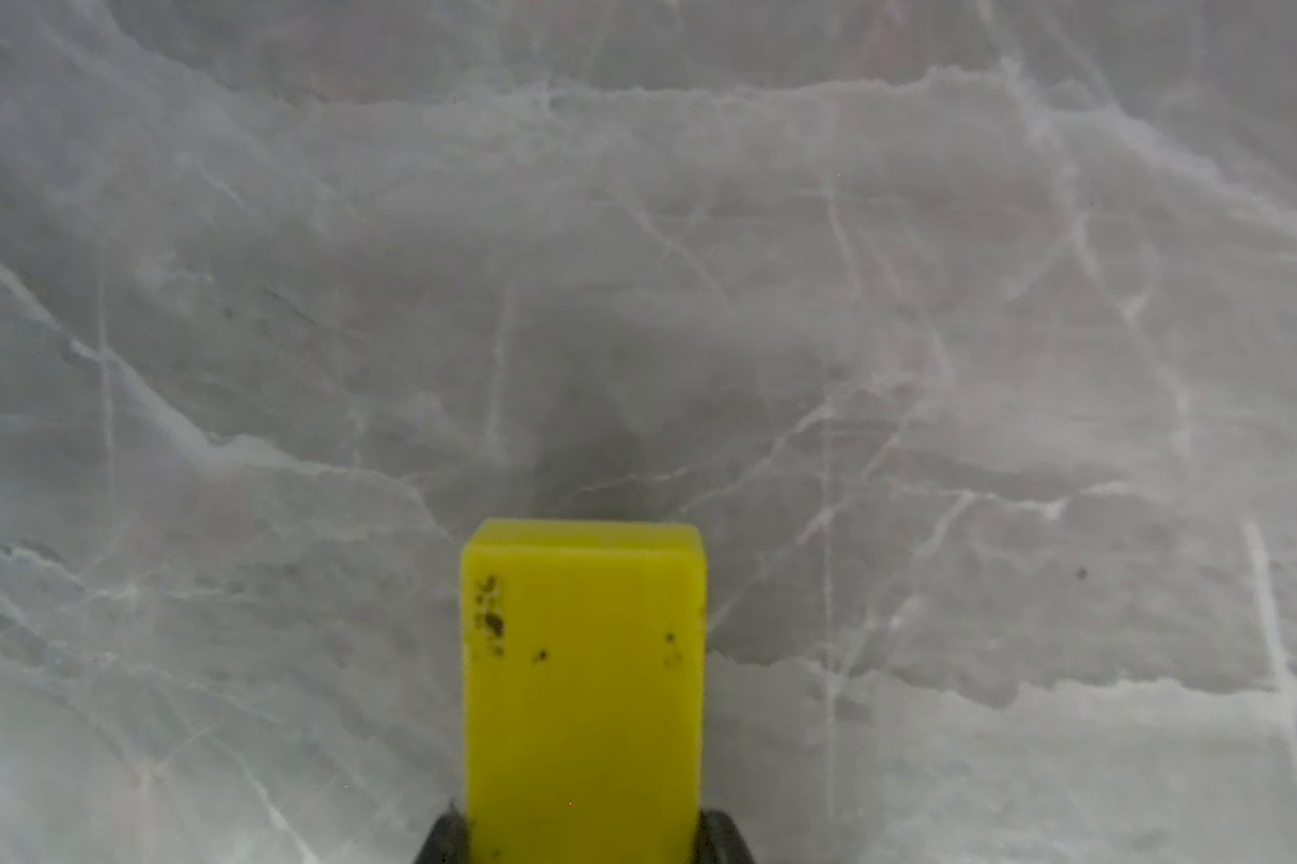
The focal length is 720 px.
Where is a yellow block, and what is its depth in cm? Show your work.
Position in the image: (581, 597)
Edge pixels: (466, 800), (697, 800)
Size in pixels = 697 - 466 = 231 px
Actual size ~ 2.7 cm
Distance = focal length * actual size / size in pixels = 720 * 2.7 / 231 = 8.4 cm
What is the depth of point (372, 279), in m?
0.114
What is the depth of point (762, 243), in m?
0.105
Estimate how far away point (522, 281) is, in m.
0.111
